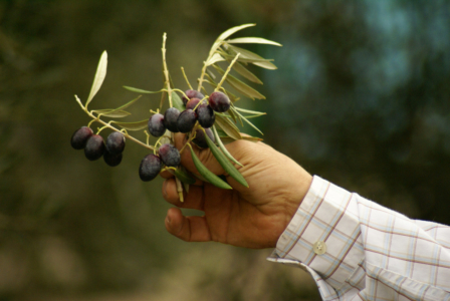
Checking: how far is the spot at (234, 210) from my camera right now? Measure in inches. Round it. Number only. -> 21
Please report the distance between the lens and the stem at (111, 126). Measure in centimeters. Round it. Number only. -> 40
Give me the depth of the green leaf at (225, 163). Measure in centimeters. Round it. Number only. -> 41
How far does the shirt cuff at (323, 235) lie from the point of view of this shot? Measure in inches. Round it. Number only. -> 18
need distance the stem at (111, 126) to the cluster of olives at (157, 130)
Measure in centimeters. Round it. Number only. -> 4
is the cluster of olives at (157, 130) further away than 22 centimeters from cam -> Yes.
